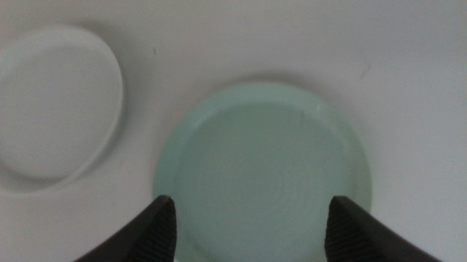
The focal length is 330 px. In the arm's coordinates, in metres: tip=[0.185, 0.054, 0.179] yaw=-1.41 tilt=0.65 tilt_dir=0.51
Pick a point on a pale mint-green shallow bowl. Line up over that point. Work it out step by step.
Pale mint-green shallow bowl: pixel (263, 155)
Going straight down, the gripper lands at: (294, 217)
Offset right in the picture ≈ -0.026 m
Offset up in the picture ≈ 0.055 m
Picture right, in the arm's axes = (cos(yaw), sin(yaw)) = (cos(-1.41), sin(-1.41)) = (0.160, -0.987)
Picture up, in the arm's axes = (-sin(yaw), cos(yaw)) = (0.987, 0.160)
Move = offset right × picture right + offset up × picture up = -0.026 × (0.160, -0.987) + 0.055 × (0.987, 0.160) = (0.050, 0.034) m
Goal = tip + move = (0.185, 0.054) + (0.050, 0.034) = (0.235, 0.088) m
Length of the move = √(0.050² + 0.034²) = 0.060 m
Lined up already (within 0.02 m)? 0.060 ≥ 0.02, so no
